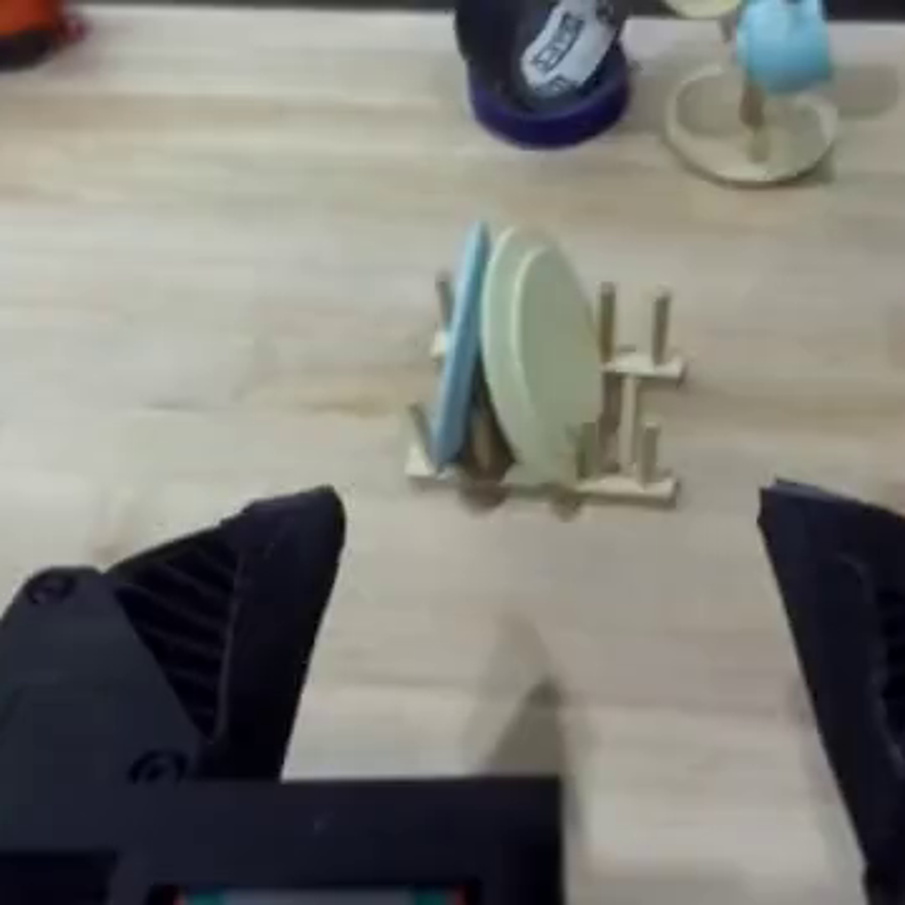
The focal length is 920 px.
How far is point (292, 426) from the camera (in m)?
0.467
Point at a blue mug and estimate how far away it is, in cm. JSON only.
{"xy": [783, 54], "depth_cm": 43.9}
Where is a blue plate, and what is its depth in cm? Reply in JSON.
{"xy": [448, 428], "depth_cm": 37.1}
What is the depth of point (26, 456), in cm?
46.6
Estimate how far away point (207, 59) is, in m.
0.605
